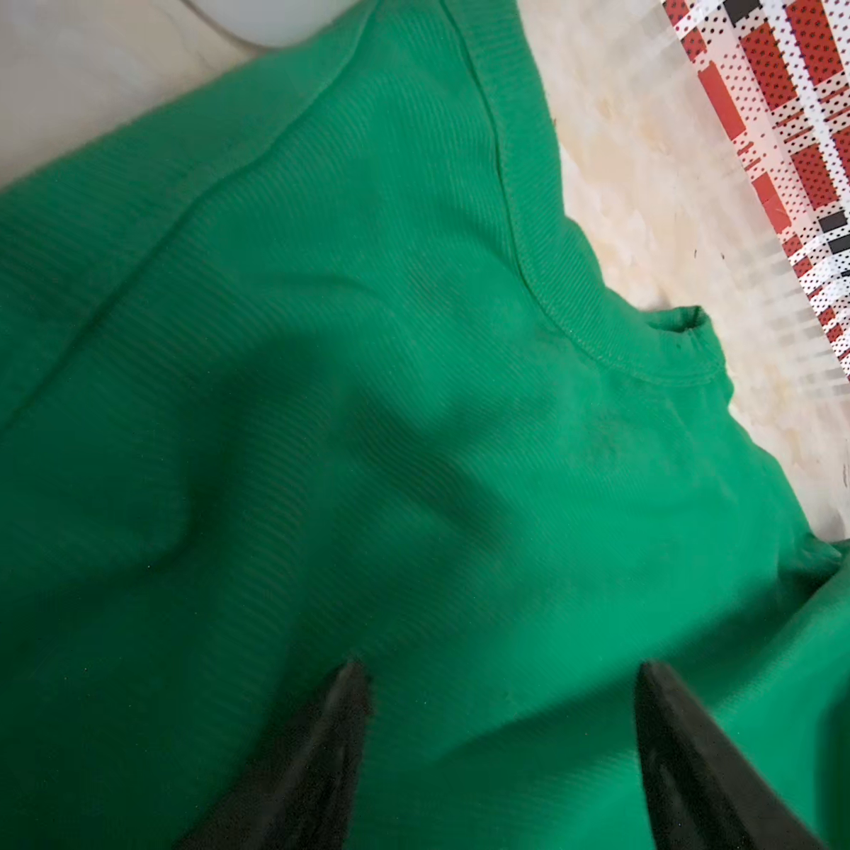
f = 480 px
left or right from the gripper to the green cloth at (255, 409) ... left
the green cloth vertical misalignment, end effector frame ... 1.9 inches up
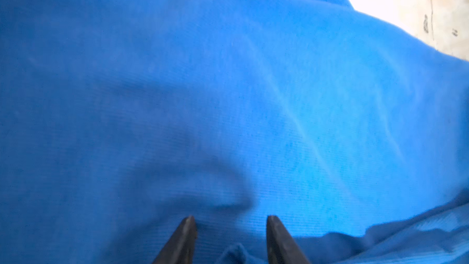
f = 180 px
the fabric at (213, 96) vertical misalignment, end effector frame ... 2.2 inches up
